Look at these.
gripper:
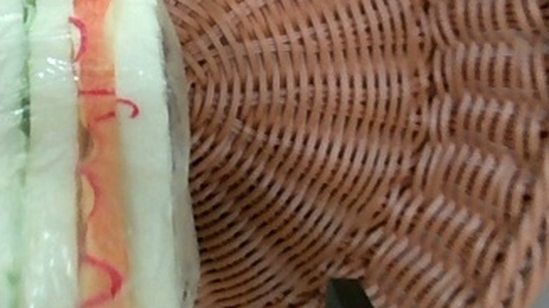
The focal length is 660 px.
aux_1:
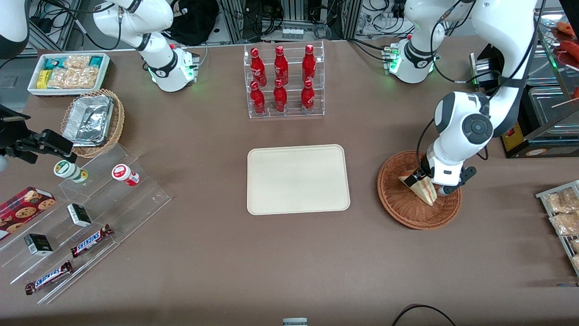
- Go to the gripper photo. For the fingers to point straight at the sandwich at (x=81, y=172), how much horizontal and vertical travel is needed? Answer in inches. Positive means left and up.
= 0.5, 1.3
